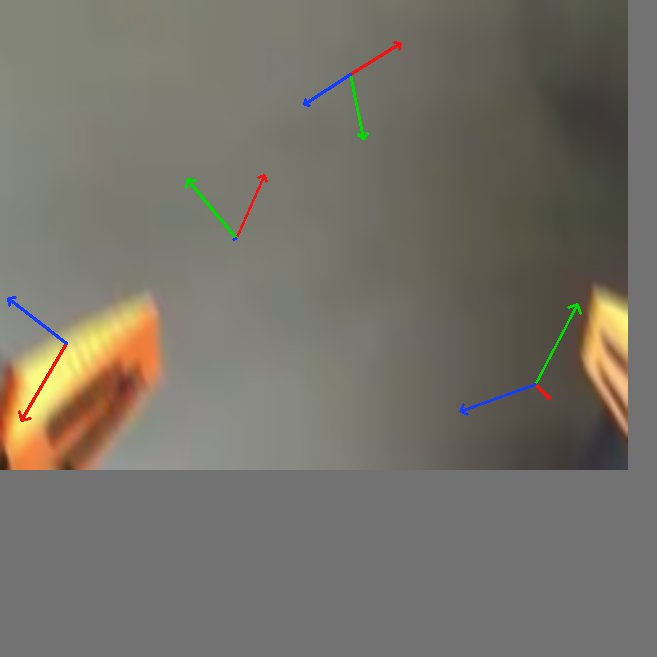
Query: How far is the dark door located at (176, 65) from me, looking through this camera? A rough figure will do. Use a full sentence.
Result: In camera coordinates, the dark door located at (176, 65) has a depth of 0.27 metres.
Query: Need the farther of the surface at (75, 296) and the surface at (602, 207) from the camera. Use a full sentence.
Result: Of the surface at (75, 296) and the surface at (602, 207), the more distant from the viewpoint is the surface at (602, 207).
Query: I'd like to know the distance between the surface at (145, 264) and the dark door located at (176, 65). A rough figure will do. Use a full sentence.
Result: The distance from the surface at (145, 264) to the dark door located at (176, 65) is 0.12 metres.
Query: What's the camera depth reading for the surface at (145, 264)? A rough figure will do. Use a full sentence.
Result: The depth at the surface at (145, 264) is 0.34 metres.
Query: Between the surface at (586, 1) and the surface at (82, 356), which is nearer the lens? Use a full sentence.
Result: Between the surface at (586, 1) and the surface at (82, 356), the nearer to the camera turns out to be the surface at (82, 356).
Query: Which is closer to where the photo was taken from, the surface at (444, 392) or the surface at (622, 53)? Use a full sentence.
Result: Between the surface at (444, 392) and the surface at (622, 53), the one more in the foreground is the surface at (622, 53).
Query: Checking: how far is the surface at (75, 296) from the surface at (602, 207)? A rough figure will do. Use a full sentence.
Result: Measured point to point, the surface at (75, 296) and the surface at (602, 207) are 0.36 metres apart.
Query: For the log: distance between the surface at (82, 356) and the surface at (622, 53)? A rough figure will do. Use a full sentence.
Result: Measured point to point, the surface at (82, 356) and the surface at (622, 53) are 0.33 metres apart.
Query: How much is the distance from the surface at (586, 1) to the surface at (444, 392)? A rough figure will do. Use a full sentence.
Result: The straight-line distance between the surface at (586, 1) and the surface at (444, 392) is 0.33 metres.
